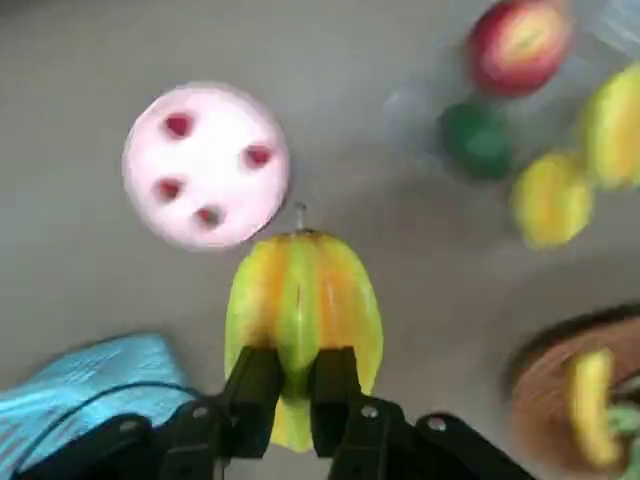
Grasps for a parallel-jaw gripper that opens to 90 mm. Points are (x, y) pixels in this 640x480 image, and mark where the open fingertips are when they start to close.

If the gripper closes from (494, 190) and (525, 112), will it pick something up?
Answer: No

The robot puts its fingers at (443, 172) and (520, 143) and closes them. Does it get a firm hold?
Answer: Yes

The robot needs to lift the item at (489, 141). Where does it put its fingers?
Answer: [[440, 154], [514, 131]]

